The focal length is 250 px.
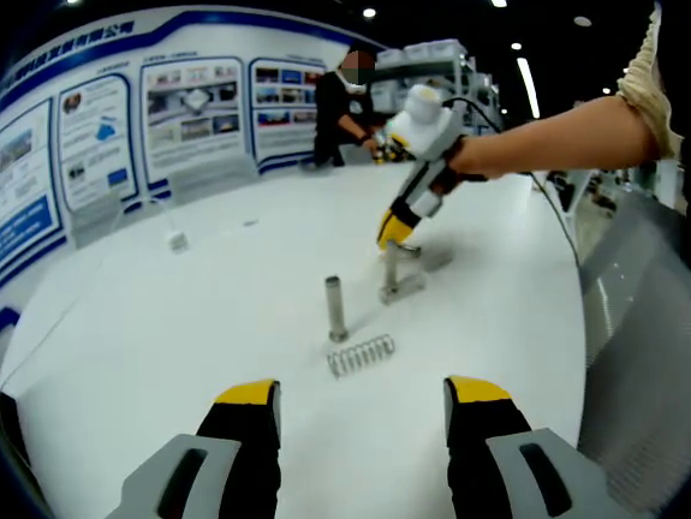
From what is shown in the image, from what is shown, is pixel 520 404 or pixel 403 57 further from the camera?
pixel 403 57

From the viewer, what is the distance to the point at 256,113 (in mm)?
1996

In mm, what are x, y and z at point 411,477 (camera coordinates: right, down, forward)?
(35, 123, 101)

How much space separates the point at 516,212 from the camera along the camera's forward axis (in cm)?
54.1

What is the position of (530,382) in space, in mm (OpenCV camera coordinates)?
(142, 96, 142)

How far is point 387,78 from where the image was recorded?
8.372ft

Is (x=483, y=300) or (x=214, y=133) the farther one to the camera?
(x=214, y=133)

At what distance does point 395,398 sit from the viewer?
15.5 centimetres

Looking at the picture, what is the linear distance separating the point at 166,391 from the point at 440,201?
0.331 metres

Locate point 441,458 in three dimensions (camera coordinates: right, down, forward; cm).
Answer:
(5.5, 11.8, 10.9)

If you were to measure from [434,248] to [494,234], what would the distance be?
0.146m

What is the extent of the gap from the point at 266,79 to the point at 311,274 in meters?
2.463

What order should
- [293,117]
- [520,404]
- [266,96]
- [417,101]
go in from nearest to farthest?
[520,404], [417,101], [266,96], [293,117]

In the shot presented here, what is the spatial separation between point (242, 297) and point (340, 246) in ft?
0.557

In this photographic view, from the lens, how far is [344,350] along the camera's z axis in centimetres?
18.7

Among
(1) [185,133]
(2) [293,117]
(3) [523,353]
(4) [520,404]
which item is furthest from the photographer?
(2) [293,117]

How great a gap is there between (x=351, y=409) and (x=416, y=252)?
23.9 centimetres

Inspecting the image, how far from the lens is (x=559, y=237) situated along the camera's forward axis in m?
0.386

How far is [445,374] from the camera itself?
0.168 m

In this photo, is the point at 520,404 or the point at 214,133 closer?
the point at 520,404

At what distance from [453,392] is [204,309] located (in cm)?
26.6

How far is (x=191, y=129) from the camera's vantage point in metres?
1.618

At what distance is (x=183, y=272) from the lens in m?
0.343
